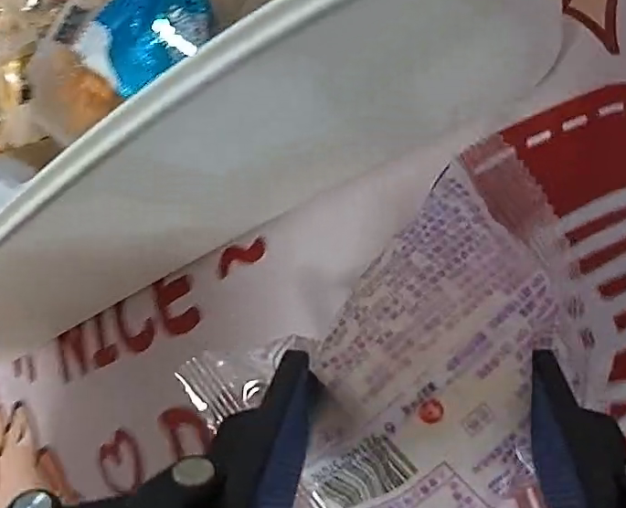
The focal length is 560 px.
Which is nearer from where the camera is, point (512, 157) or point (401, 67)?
point (401, 67)

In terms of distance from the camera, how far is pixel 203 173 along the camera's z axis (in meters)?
0.131

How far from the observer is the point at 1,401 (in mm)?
265

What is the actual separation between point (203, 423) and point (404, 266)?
10.7 centimetres

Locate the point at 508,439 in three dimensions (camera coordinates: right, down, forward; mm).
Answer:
(40, 40, 109)

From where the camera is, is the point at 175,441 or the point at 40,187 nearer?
the point at 40,187

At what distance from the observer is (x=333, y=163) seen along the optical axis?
152mm

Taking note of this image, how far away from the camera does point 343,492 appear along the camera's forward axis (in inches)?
4.68

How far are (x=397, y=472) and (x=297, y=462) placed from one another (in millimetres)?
24

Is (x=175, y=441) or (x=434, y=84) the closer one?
(x=434, y=84)

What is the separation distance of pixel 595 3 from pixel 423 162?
7.3 cm

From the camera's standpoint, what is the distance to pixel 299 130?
126 mm

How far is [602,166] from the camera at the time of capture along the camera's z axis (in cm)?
13.5

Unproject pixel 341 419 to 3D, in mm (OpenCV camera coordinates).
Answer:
(5, 37, 121)

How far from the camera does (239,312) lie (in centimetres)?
18.8

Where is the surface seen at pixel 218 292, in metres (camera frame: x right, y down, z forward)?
(-0.033, 0.014, 0.194)

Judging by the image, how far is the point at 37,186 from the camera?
112 millimetres

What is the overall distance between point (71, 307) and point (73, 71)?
3.39 inches

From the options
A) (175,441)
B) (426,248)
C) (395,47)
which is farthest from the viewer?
(175,441)

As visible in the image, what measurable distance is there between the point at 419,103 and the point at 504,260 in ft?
0.147

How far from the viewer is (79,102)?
0.604 feet

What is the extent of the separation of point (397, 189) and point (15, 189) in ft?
0.479

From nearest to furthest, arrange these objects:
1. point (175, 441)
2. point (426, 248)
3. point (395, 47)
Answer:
point (395, 47) < point (426, 248) < point (175, 441)
